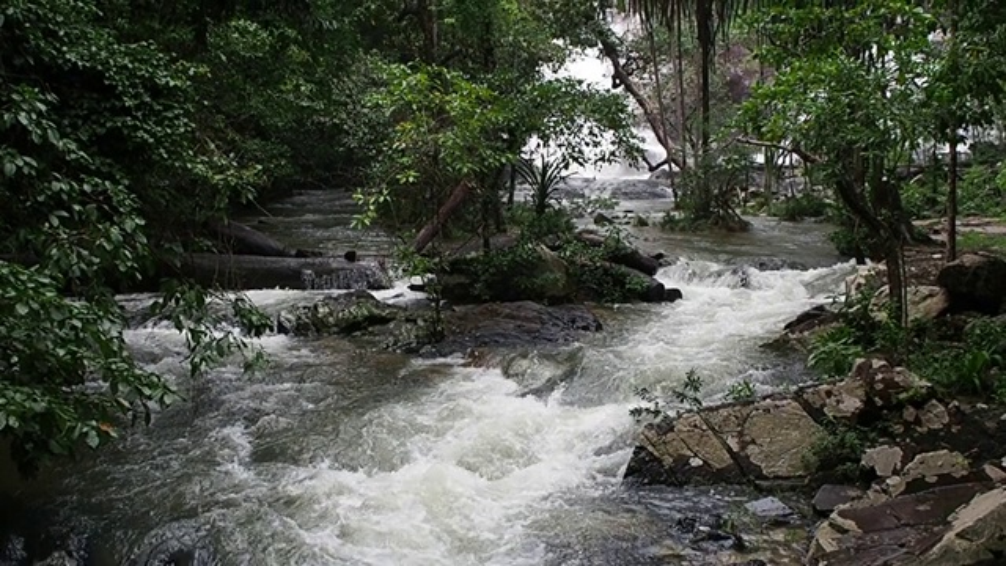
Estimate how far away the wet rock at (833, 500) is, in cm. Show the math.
Edge pixels: (814, 511), (859, 488)
True span ~ 33.3 cm
Apparent span = sqrt((859 - 814)**2 + (511 - 488)**2) = 51 px
Focal length ~ 810 px
Depth = focal length * true span / apparent span = 810 * 33.3 / 51 = 528.9 cm
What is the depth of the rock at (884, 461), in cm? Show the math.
Edge pixels: (861, 460), (902, 460)
True span ~ 28.6 cm
Apparent span = 902 - 861 = 41 px
Depth = focal length * true span / apparent span = 810 * 28.6 / 41 = 565.0 cm
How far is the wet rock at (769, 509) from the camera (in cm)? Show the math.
Edge pixels: (745, 507), (792, 509)
True span ~ 32.0 cm
Apparent span = sqrt((792 - 745)**2 + (509 - 507)**2) = 47 px
Depth = focal length * true span / apparent span = 810 * 32.0 / 47 = 551.5 cm
